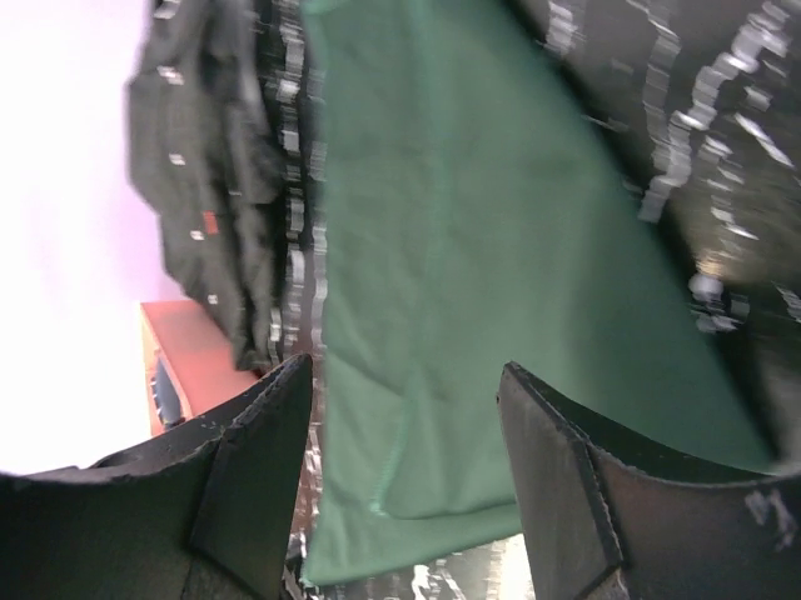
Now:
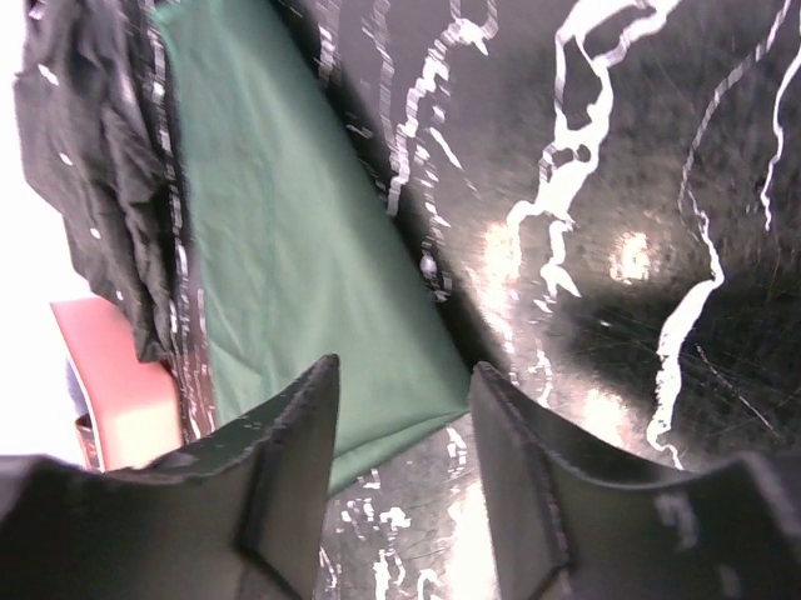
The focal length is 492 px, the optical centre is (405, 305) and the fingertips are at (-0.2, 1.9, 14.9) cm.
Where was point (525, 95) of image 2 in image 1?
out of view
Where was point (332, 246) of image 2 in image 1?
[543, 256]
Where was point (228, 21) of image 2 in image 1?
[427, 2]
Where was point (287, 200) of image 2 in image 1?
[472, 203]
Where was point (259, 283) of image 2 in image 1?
[412, 294]
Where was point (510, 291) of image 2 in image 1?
out of view
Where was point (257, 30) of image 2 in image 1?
[459, 11]
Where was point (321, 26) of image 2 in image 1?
[553, 3]
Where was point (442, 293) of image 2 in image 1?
[727, 319]
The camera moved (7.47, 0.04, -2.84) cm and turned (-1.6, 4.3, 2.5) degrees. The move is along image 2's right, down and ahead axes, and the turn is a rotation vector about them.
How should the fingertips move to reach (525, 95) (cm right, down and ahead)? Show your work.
Same point in image 1: out of view, so can't triangulate
Estimated depth ≈ 14.4 cm
Right of the camera = (x − centre x) × depth / focal length = (525 − 405) × 14.4 / 492 = 3.5 cm
Down from the camera = (y − centre y) × depth / focal length = (95 − 305) × 14.4 / 492 = -6.1 cm
Offset = (right, down, depth) − fingertips = (3.5, -6.1, 14.4) − (-0.2, 1.9, 14.9) = (3.7, -8.0, -0.5) cm
Between the fingers? no
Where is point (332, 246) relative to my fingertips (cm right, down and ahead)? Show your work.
Same point in image 1: (543, 256)
Lens distortion: small
Corrected for the turn = (543, 256) rotated by (1.6, -4.3, -2.5) degrees = (502, 238)
Shift in x = 502 − 332 = 170 px
Pixels from centre = 502 − 405 = 97 px
Depth = (focal length × move right − pixels from centre × move ahead) / shift = (492 × 7.47 − 97 × (-2.84)) / 170 = (3675.24 − (-275.48)) / 170 = 3950.72 / 170 = 23.2 cm
Right of the camera = (x − centre x) × depth / focal length = (332 − 405) × 23.2 / 492 = -3.4 cm
Down from the camera = (y − centre y) × depth / focal length = (246 − 305) × 23.2 / 492 = -2.8 cm
Offset = (right, down, depth) − fingertips = (-3.4, -2.8, 23.2) − (-0.2, 1.9, 14.9) = (-3.2, -4.7, 8.3) cm
Between the fingers? no
